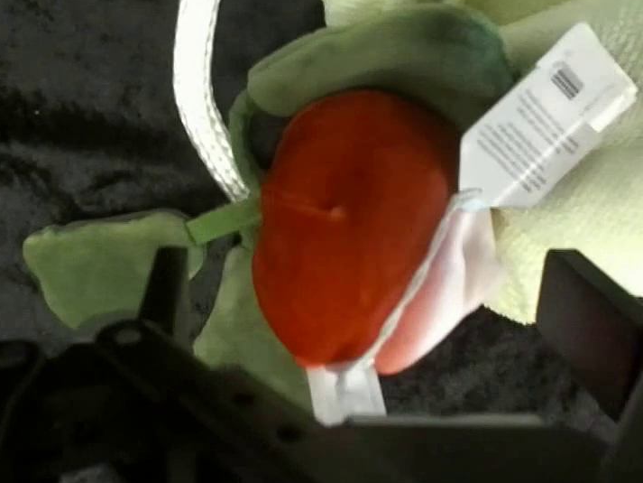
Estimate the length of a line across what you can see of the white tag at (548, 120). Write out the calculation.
Actual size ≈ 4.6 cm
Edge pixels: (478, 190), (612, 58)
Size in the image = √((612 - 478)² + (190 - 58)²) = 188 px
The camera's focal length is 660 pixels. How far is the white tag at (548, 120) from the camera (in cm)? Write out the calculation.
Distance from the camera = focal length · actual size / size in the image = 660 · 4.6 / 188 = 16.1 cm
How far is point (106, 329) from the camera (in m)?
0.117
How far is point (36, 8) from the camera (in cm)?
23.9
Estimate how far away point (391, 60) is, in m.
0.186
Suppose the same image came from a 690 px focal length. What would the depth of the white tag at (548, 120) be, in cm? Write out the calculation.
Distance from the camera = focal length · actual size / size in the image = 690 · 4.6 / 188 = 16.9 cm
